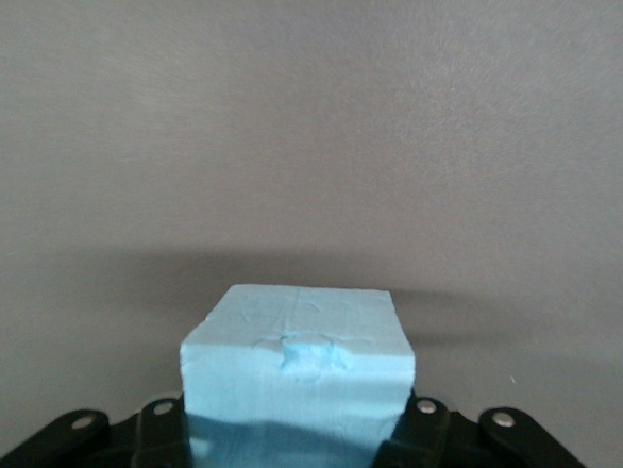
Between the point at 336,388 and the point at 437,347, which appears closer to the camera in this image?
the point at 336,388

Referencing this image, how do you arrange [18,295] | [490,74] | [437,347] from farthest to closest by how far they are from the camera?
[18,295], [437,347], [490,74]

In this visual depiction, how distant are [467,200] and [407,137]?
0.04m

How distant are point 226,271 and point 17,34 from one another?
16.6 cm

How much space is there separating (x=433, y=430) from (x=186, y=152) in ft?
0.57

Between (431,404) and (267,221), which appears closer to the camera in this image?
(431,404)

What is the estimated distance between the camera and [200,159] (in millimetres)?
216

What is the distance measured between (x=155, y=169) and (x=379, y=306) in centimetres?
14.6

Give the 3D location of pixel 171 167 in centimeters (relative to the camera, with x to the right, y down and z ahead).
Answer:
(-7.4, -3.5, 21.8)

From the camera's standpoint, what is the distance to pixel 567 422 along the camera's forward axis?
0.700 ft

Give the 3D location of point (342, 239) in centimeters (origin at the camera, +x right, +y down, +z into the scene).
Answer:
(1.6, 0.3, 21.4)

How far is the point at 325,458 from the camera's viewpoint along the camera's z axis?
0.345 feet

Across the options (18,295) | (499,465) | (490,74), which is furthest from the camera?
(18,295)

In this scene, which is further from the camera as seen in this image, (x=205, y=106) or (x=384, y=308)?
(x=205, y=106)

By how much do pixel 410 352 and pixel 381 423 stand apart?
2.0 cm

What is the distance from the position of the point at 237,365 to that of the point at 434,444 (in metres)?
0.05

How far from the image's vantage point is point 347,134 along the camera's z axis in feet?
0.68

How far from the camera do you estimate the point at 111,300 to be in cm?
23.2

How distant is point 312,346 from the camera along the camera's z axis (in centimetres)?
9.9

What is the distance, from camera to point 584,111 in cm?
19.3

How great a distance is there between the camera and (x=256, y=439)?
105 mm

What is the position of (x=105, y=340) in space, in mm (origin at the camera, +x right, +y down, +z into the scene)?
(-117, 61, 236)

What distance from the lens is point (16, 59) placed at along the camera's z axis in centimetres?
21.9
